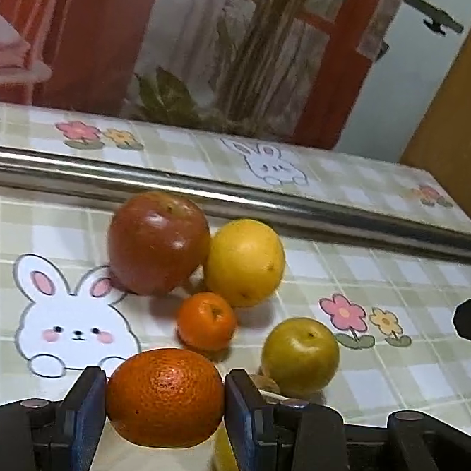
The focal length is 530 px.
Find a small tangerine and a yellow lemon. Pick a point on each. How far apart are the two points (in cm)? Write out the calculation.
Small tangerine: pixel (205, 320), depth ≈ 29.0 cm
Yellow lemon: pixel (243, 263), depth ≈ 30.8 cm
Gap across the image ≈ 3.9 cm
Depth gap = 30.8 - 29.0 = 1.8 cm
Straight-line distance = sqrt(gap across the image^2 + depth gap^2) = sqrt(3.9^2 + 1.8^2) = 4.3 cm
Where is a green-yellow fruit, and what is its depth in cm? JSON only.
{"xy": [299, 356], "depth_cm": 27.0}
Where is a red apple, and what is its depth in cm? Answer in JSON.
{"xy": [158, 241], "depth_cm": 29.4}
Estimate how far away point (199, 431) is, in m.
0.13
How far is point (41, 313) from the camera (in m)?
0.29
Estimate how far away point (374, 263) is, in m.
0.43
